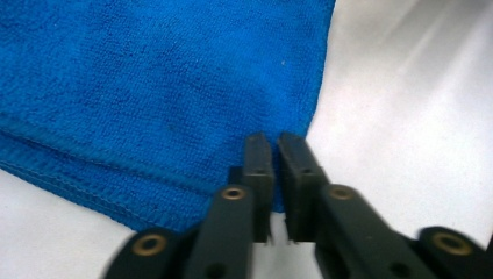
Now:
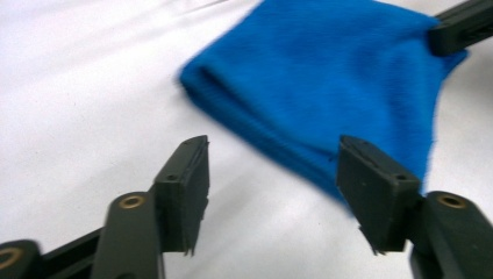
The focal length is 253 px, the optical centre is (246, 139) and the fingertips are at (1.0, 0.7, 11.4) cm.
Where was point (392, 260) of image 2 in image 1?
[300, 256]
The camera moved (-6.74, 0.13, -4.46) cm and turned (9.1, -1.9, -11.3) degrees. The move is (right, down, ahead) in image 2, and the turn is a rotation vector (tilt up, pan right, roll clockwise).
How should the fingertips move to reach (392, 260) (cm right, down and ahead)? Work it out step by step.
In image 1: (300, 256)
Lens distortion: small
Corrected for the turn = (300, 256) rotated by (-9.1, 1.9, 11.3) degrees = (284, 320)
Parallax in x = 284 - 392 = -108 px
Pixels from centre = 284 - 246 = 38 px
Depth = (focal length × move right - pixels from centre × move ahead) / parallax = (253 × (-6.74) - 38 × (-4.46)) / (-108) = (-1705.22 - (-169.48)) / (-108) = -1535.74 / (-108) = 14.2 cm
Right of the camera = (x - centre x) × depth / focal length = (392 - 246) × 14.2 / 253 = 8.2 cm
Down from the camera = (y - centre y) × depth / focal length = (260 - 139) × 14.2 / 253 = 6.8 cm
From the fingertips = (right, down, depth) - fingertips = (8.2, 6.8, 14.2) - (1.0, 0.7, 11.4) = (7.2, 6.1, 2.8) cm
Is that point where the fingertips would close? no
